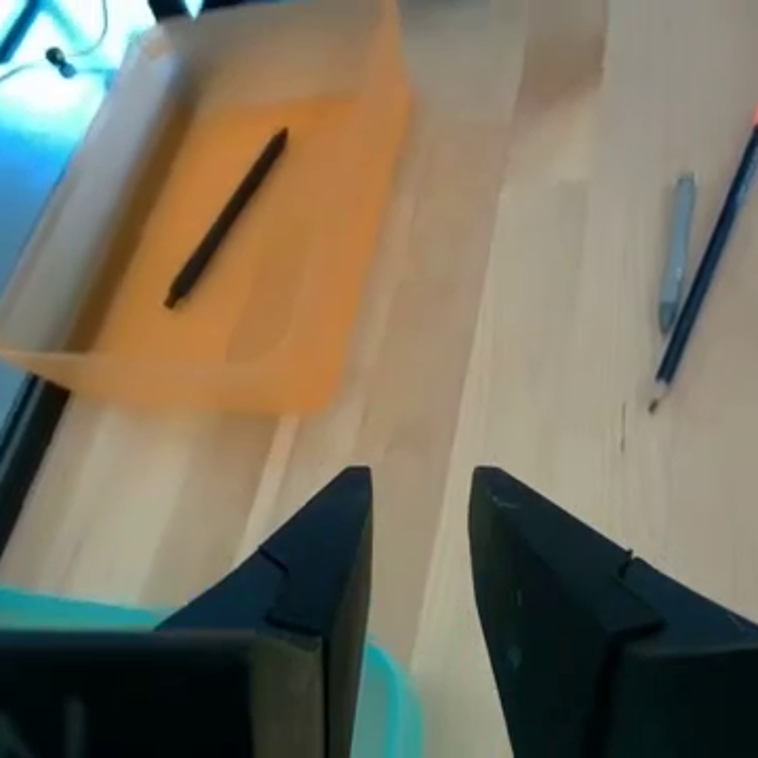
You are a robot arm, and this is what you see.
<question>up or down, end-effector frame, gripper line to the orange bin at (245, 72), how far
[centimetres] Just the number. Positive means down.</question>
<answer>-9.9</answer>
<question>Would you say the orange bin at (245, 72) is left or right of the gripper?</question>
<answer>left</answer>
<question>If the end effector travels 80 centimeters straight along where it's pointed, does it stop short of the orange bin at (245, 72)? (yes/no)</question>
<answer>No.</answer>
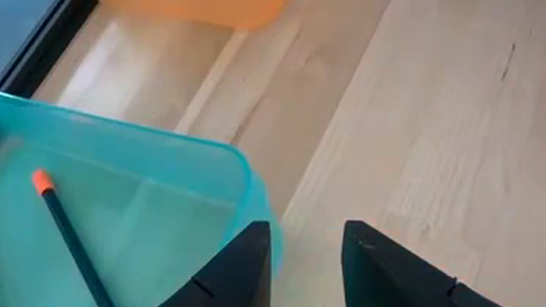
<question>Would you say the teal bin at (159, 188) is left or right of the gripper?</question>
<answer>left</answer>
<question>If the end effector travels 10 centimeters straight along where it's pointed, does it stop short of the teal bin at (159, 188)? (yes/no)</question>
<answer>Yes.</answer>
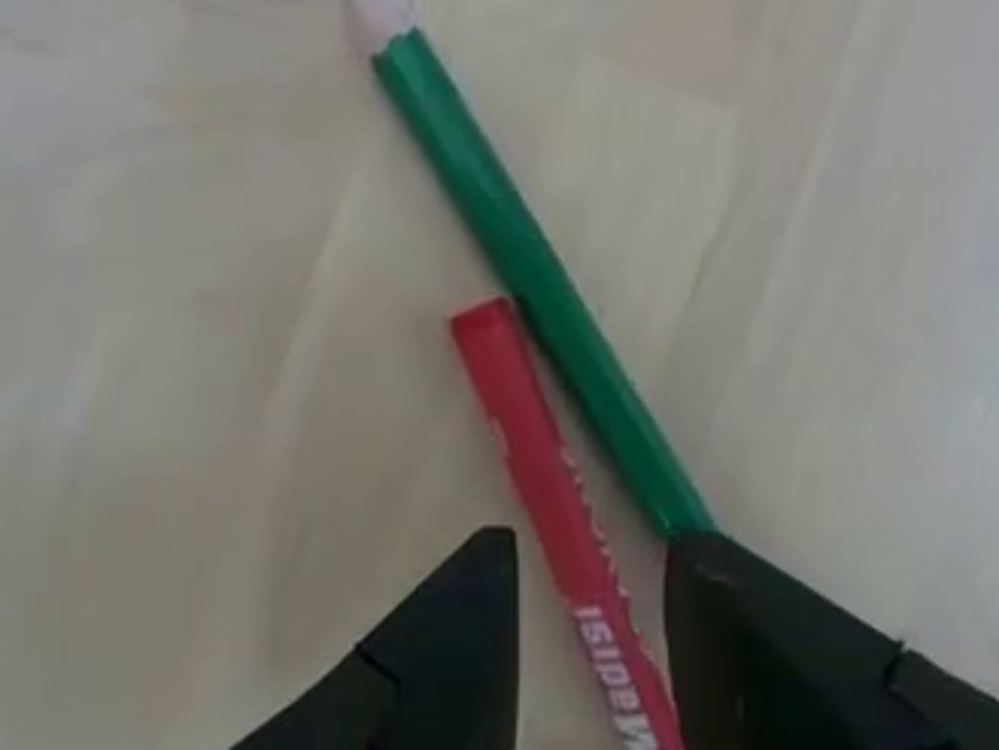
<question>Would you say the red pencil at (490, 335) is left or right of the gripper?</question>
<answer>left</answer>
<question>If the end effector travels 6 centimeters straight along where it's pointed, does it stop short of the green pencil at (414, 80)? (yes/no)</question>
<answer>No.</answer>
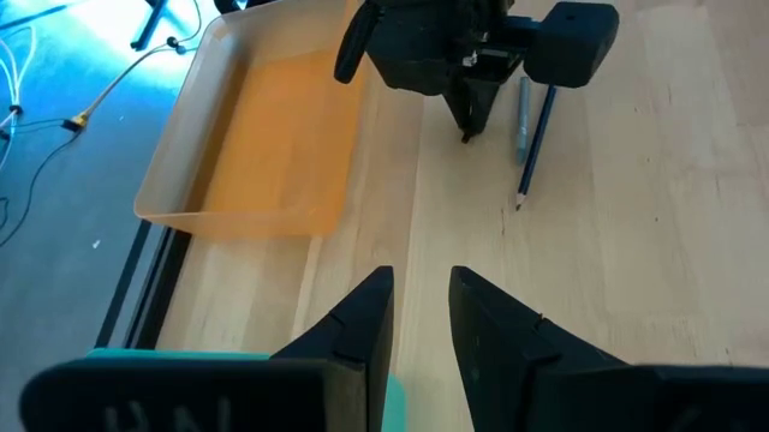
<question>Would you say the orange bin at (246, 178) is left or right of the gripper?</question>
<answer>left</answer>
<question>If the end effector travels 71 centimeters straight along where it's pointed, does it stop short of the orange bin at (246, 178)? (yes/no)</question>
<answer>No.</answer>
